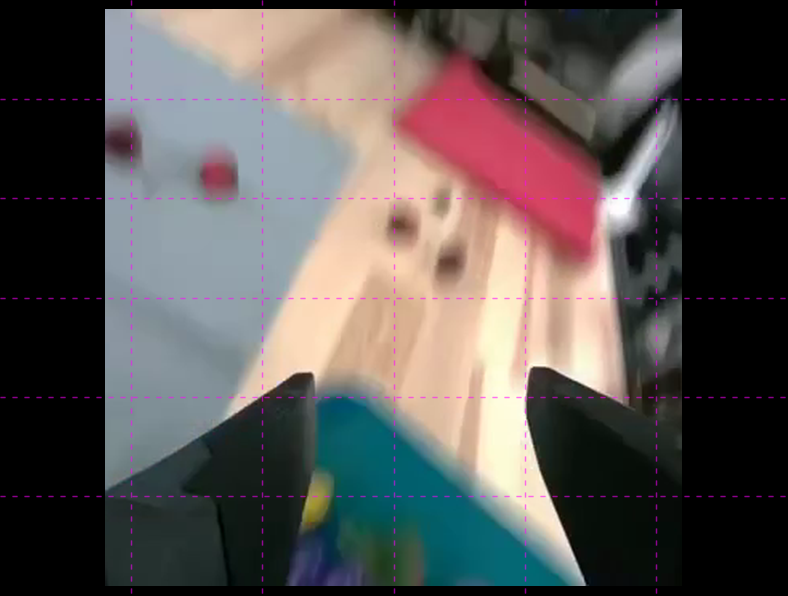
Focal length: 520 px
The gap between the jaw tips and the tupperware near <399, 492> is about 0.120 m.
